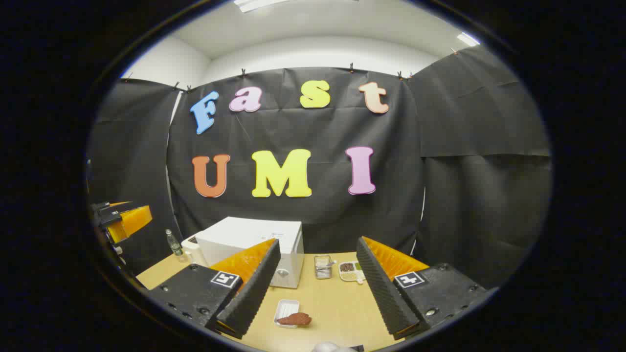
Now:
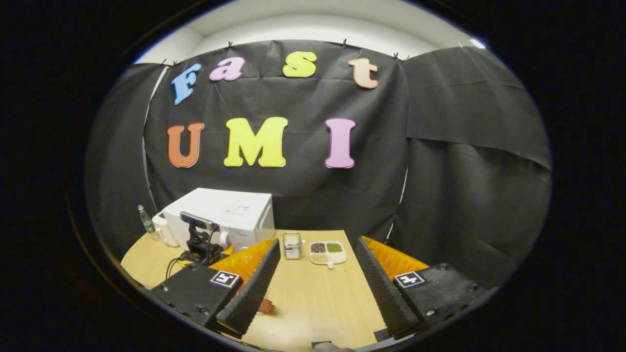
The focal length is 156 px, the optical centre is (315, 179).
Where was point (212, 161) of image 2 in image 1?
[240, 192]
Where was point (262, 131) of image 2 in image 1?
[287, 163]
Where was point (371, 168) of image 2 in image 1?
[391, 190]
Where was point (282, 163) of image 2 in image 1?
[309, 193]
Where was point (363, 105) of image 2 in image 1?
[378, 130]
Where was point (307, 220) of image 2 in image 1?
[334, 244]
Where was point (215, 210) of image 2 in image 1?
[249, 237]
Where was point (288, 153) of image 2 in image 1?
[313, 183]
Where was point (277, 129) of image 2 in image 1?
[301, 161]
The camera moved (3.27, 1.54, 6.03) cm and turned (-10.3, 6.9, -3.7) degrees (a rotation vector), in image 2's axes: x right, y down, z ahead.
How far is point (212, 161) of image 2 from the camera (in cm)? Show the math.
Match in image 1: (240, 192)
Lens distortion: too large to triangulate
Depth ≈ 74.5 cm
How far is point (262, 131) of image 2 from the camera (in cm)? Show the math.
Match in image 1: (287, 163)
Lens distortion: too large to triangulate
Depth ≈ 77.2 cm
